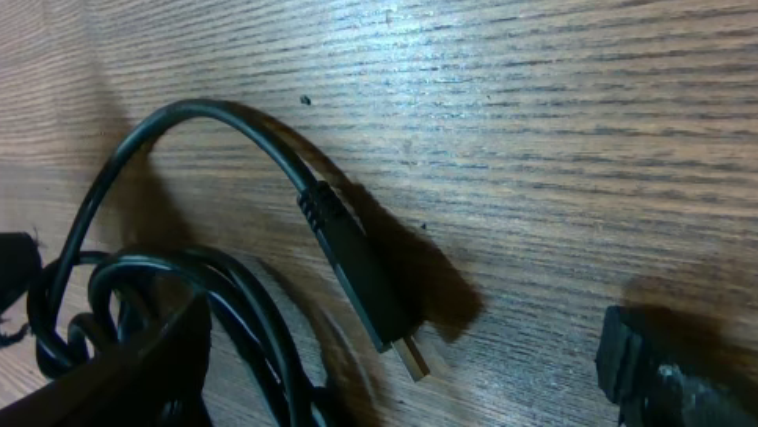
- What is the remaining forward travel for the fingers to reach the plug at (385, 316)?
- 19 mm
